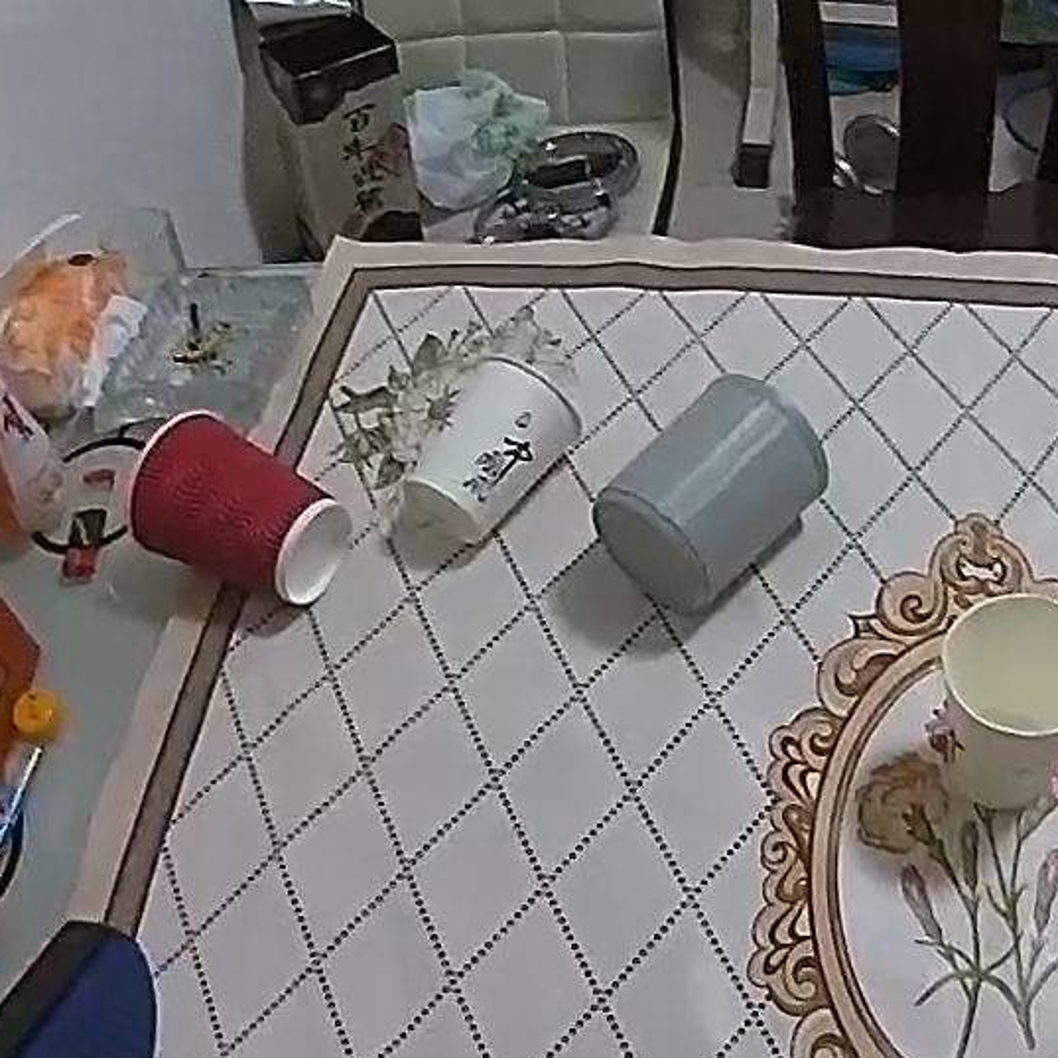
Input: From this photo, how wide is the grey cup near column 718, row 489 in cm? Roughly is fine.
Output: 8
Input: To grasp the red paper cup near column 225, row 507, what opening width is needed in cm? Roughly is fine.
Output: 7
Input: what's the real distance the white cup near column 1025, row 666 to the grey cup near column 718, row 489
[cm] Roughly is fine.
Output: 18
Input: What's your best estimate of how long the grey cup near column 718, row 489 is in cm? Roughly is fine.
Output: 12
